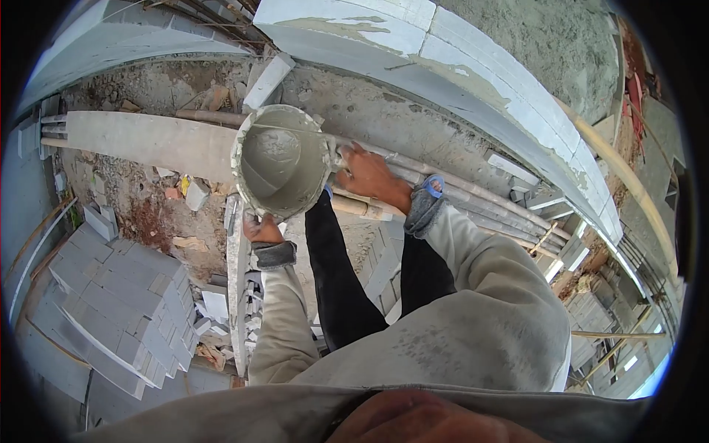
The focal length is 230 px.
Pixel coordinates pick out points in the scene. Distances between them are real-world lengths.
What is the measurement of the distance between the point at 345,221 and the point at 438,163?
709 mm

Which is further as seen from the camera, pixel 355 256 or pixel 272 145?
pixel 355 256

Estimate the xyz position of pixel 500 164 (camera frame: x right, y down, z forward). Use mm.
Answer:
(1000, -414, 1190)

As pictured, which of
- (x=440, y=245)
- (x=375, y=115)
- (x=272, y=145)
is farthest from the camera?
(x=375, y=115)

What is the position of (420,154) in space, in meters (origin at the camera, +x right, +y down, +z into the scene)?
(0.438, -0.439, 1.259)

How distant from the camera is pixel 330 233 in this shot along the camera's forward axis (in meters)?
0.67

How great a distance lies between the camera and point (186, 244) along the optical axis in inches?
57.91

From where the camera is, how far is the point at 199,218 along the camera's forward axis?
4.529 feet

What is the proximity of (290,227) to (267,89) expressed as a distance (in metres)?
0.91

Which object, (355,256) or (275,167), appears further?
(355,256)

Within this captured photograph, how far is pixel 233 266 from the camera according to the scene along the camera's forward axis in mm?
1310

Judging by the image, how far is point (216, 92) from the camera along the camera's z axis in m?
0.93

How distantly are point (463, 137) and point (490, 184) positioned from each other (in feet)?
1.60

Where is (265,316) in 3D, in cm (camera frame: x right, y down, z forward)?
(-16.3, 17.8, 41.2)

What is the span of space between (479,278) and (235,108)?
4.292 feet

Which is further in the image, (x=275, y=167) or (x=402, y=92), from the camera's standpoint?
(x=402, y=92)

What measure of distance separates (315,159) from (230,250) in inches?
39.16

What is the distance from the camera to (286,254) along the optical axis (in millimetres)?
428

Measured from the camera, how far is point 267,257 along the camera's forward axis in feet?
1.34

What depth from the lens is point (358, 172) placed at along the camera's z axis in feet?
1.31

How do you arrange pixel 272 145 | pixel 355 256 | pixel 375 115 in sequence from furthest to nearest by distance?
1. pixel 355 256
2. pixel 375 115
3. pixel 272 145

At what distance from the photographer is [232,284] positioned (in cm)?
141.9

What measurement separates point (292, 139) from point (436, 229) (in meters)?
0.43
